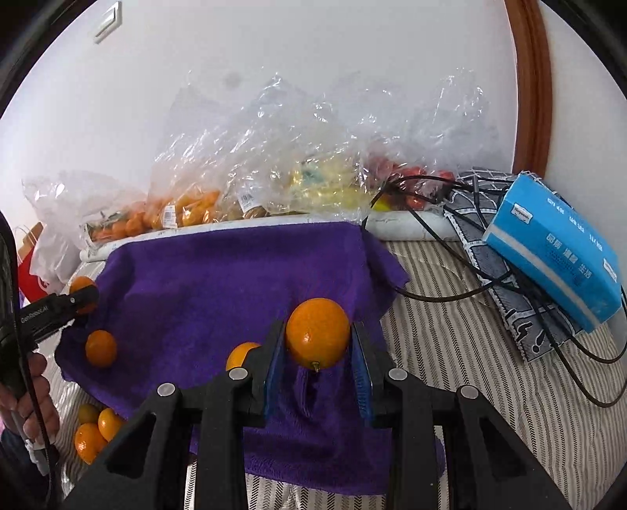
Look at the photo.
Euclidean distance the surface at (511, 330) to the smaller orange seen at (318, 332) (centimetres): 16
